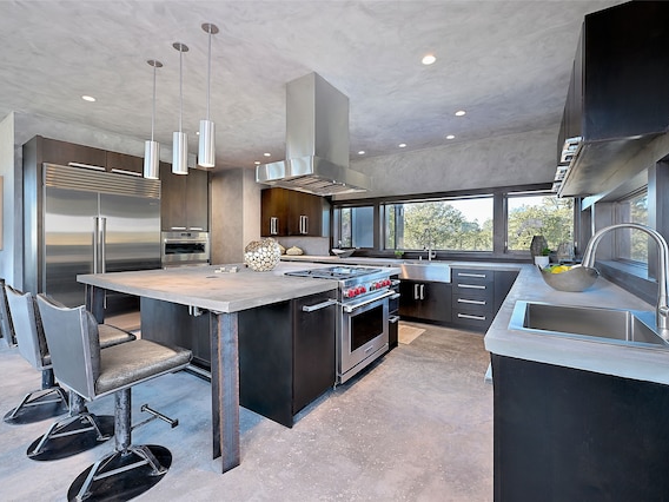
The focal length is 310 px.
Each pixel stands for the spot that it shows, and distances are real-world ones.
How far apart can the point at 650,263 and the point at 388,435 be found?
5.76ft

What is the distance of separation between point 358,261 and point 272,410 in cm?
300

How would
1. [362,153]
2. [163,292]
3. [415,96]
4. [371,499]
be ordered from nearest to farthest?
[371,499] < [163,292] < [415,96] < [362,153]

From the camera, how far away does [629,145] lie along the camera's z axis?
5.59ft

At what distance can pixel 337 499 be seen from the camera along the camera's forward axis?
1.45 meters

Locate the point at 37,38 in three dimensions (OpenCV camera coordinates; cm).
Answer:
(-216, -154, 231)

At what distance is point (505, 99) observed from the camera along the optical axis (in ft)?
10.5

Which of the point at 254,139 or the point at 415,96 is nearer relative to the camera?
the point at 415,96

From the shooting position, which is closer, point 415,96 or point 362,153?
point 415,96

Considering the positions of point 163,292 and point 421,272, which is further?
point 421,272

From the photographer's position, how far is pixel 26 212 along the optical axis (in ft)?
12.2

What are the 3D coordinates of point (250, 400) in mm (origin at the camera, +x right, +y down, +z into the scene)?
(-595, 1054, 2231)

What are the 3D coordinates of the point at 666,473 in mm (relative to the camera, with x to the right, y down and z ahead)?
(935, 627, 877)

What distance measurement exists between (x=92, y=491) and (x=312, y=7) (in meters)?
2.87

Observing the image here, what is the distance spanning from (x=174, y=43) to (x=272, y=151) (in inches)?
114

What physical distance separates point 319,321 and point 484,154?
12.2 ft

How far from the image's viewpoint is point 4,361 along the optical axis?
3.17 meters

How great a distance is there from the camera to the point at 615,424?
36.7 inches

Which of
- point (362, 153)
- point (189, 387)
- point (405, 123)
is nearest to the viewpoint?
point (189, 387)

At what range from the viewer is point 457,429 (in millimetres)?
1983

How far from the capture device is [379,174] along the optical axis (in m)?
5.48

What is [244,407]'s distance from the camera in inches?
89.6

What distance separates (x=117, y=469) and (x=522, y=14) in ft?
11.5
